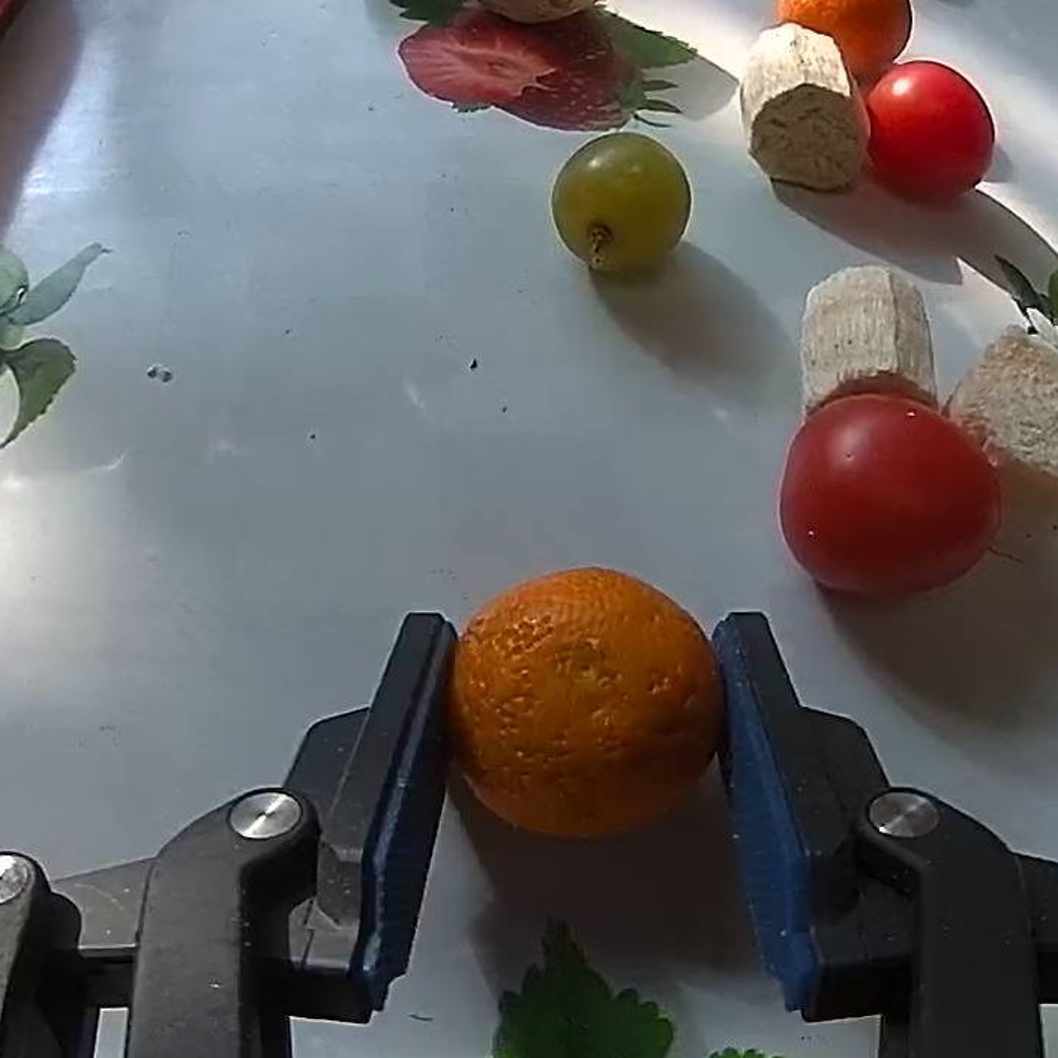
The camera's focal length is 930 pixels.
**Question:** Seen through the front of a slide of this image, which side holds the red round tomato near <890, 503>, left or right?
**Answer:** right

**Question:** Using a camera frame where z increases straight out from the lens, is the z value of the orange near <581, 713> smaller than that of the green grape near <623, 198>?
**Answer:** yes

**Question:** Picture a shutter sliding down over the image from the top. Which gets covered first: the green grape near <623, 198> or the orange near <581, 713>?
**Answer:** the green grape

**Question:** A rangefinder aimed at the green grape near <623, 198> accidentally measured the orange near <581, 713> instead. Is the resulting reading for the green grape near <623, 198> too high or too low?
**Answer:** too low

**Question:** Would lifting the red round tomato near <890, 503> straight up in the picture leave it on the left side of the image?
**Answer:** no

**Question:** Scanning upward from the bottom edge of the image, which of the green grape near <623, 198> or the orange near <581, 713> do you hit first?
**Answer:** the orange

